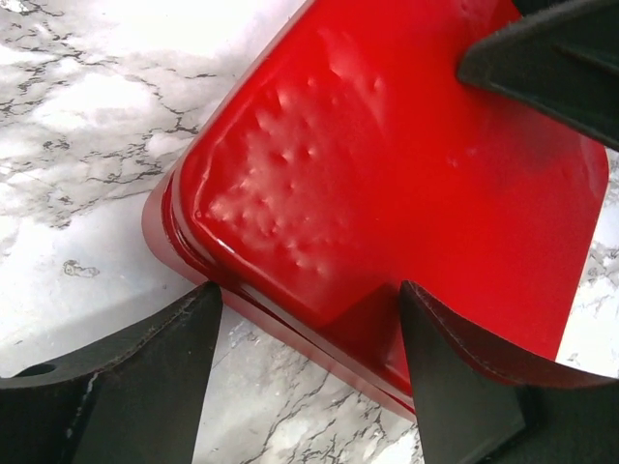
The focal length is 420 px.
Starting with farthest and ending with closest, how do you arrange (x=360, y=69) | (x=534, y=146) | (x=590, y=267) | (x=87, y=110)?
(x=590, y=267)
(x=534, y=146)
(x=87, y=110)
(x=360, y=69)

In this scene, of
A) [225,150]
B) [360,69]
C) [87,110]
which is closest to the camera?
[225,150]

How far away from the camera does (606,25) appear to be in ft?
0.441

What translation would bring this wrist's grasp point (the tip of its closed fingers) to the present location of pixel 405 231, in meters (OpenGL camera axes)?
(0.036, 0.021, -0.006)

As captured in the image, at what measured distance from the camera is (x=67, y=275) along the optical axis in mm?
164

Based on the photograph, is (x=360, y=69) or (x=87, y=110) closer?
(x=360, y=69)

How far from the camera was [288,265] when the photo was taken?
13.3 centimetres

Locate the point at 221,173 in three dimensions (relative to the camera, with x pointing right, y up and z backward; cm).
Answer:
(-2.6, 1.7, -12.4)

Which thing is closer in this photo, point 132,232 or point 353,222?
point 353,222

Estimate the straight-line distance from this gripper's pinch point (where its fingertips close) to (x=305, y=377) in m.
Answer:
0.079

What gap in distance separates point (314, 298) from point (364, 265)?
2.2 cm

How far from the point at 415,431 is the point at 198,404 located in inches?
6.45

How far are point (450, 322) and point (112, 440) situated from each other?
0.246 feet

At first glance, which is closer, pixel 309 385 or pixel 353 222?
pixel 353 222

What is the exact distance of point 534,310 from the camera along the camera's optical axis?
7.46 inches

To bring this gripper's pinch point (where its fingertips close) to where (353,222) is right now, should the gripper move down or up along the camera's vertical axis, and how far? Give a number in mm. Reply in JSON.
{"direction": "up", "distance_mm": 24}

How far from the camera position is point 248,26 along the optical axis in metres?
0.203

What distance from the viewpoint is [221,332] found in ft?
0.624

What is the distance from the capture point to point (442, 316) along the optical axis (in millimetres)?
104

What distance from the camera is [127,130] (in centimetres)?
17.6

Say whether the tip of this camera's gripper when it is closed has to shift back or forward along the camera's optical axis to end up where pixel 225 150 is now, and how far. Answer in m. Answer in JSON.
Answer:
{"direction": "back", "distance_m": 0.024}

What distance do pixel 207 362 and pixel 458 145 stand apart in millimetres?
127

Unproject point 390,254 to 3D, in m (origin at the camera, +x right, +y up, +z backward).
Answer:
(0.029, -0.008, -0.151)

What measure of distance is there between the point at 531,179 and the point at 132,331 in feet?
0.591

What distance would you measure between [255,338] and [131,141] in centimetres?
10.3

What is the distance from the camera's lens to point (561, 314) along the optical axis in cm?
20.0

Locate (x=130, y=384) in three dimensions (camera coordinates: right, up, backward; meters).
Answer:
(-0.034, -0.029, -0.081)
